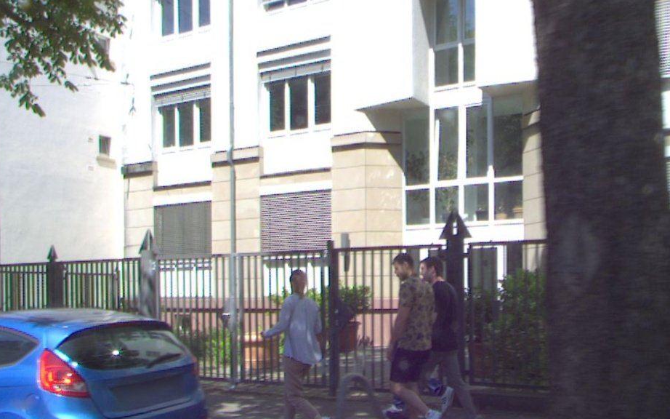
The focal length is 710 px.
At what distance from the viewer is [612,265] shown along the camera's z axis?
3.45 m

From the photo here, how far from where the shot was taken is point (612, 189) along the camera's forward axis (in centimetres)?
346

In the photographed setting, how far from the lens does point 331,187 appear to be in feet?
55.7

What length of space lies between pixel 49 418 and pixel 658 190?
14.1 ft

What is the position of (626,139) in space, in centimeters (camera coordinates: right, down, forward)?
(143, -33, 346)

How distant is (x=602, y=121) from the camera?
11.5 feet

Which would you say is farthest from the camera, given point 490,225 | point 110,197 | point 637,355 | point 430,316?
point 110,197

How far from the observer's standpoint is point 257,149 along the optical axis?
1827cm

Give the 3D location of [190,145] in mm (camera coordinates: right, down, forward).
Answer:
(-4129, -1699, 21172)

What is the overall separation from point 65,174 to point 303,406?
23597mm

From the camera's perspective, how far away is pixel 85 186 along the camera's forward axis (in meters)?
28.7

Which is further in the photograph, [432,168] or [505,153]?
[505,153]

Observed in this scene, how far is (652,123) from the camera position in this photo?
11.5 ft

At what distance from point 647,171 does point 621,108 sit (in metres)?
0.32

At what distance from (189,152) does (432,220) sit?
7.46 metres

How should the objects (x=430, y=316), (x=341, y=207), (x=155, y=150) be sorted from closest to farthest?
(x=430, y=316), (x=341, y=207), (x=155, y=150)

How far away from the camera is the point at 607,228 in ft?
11.3

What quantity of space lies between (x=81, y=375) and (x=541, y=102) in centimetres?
372

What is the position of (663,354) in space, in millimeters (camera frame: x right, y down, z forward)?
(1612, 677, 3350)

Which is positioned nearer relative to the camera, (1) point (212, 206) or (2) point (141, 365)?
(2) point (141, 365)

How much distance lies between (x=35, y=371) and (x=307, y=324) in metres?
2.47

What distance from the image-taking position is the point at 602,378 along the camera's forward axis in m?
3.40
